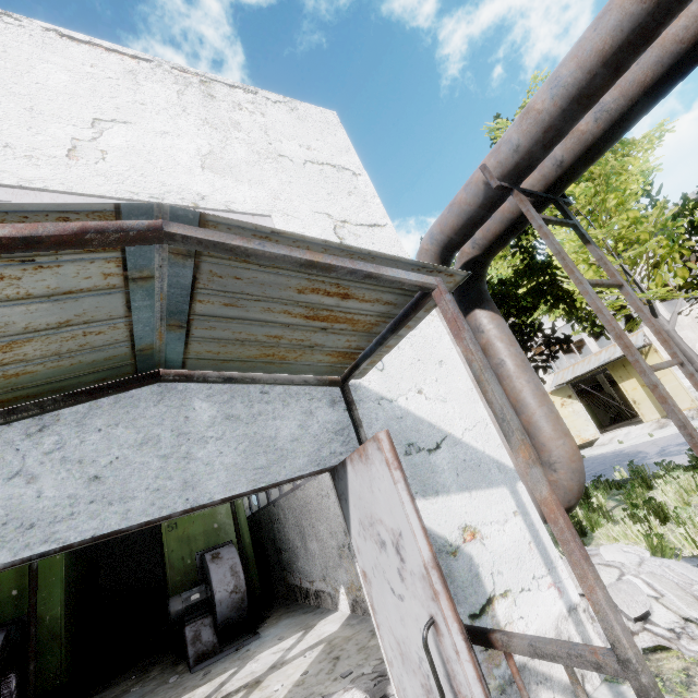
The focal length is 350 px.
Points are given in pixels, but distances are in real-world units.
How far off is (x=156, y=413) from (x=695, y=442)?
15.0 ft

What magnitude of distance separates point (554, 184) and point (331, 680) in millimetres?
7173

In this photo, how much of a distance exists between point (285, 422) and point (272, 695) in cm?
439

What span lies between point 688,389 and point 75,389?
26835mm

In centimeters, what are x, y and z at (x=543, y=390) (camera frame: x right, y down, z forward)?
(298, 64, 535)

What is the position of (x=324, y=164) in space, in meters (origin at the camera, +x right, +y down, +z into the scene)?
(-0.36, -2.71, 5.12)

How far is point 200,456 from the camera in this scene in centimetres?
250

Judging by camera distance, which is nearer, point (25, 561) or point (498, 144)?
point (25, 561)

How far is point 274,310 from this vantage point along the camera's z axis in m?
2.18

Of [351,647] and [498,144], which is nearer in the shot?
[498,144]

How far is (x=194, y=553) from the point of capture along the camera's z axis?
8766mm

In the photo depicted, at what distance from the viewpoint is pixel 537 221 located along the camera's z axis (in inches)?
165

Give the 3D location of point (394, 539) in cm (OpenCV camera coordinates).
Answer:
(25, 105, 192)

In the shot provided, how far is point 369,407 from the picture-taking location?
10.9 ft

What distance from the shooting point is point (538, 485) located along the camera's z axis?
1661 mm

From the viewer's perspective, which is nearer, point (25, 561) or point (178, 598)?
point (25, 561)

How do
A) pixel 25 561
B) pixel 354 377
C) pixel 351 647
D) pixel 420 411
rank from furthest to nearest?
pixel 351 647
pixel 420 411
pixel 354 377
pixel 25 561

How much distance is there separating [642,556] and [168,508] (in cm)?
504

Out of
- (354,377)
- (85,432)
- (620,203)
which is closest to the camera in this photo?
(85,432)

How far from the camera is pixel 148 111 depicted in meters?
4.08

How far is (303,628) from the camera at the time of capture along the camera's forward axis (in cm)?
697

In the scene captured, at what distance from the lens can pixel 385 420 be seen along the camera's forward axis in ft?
10.9

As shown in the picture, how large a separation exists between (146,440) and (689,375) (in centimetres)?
541
